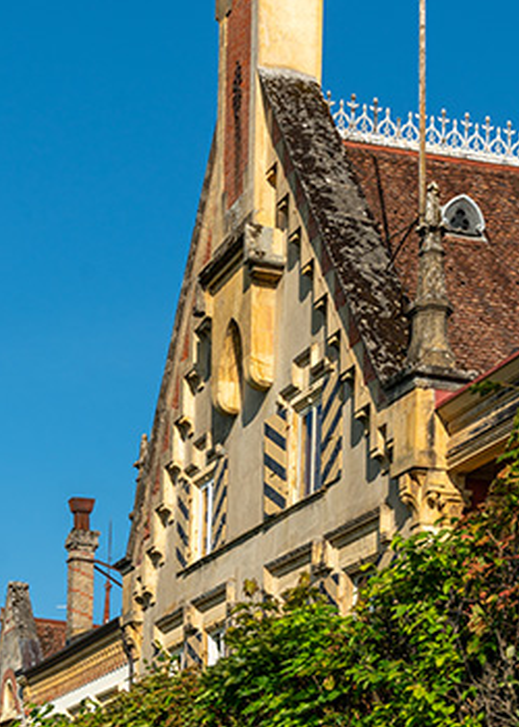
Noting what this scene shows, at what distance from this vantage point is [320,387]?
22282 millimetres

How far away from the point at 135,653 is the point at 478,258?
28.6 feet

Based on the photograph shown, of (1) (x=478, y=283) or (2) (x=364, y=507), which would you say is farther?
(1) (x=478, y=283)

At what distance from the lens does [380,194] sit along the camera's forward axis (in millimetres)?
25847

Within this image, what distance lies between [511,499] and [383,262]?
38.2 feet

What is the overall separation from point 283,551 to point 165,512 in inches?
203

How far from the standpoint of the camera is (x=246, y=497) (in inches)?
960

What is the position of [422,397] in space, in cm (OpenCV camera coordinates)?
(180, 38, 1939)

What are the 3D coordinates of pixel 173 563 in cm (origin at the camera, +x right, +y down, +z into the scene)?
(-134, 313, 2727)

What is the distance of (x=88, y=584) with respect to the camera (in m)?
44.1

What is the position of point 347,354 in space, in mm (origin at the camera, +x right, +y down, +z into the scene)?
(1069, -112, 21315)

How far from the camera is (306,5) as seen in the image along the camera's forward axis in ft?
84.9

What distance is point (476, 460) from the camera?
18933mm

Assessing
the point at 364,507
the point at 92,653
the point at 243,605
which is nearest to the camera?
the point at 243,605

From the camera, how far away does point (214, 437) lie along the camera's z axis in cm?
2590

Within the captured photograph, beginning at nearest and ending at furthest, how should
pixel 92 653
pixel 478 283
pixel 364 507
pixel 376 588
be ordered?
pixel 376 588, pixel 364 507, pixel 478 283, pixel 92 653

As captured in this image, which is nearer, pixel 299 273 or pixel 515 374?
pixel 515 374

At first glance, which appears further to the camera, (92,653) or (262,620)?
(92,653)

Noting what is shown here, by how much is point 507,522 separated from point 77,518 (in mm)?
35680

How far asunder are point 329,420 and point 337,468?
0.73 meters

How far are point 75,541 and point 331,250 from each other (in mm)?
24204

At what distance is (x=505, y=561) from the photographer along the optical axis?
10.5m

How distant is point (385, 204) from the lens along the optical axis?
83.8ft
